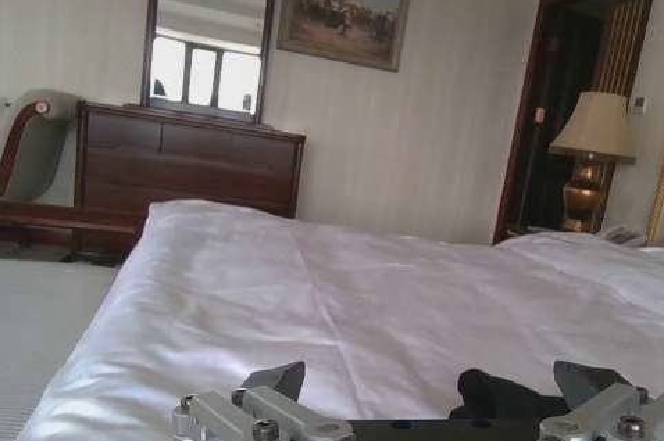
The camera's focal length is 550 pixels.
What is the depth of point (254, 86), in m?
3.430
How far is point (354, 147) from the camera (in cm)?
374.7
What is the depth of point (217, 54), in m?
3.328
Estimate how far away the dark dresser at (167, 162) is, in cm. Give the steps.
Physical size ~ 114.7 cm
Endpoints: (78, 153), (299, 176)
Size in pixels = sqrt((299 - 78)**2 + (176 - 153)**2) = 222 px
Depth = focal length * physical size / size in pixels = 550 * 114.7 / 222 = 284.2 cm
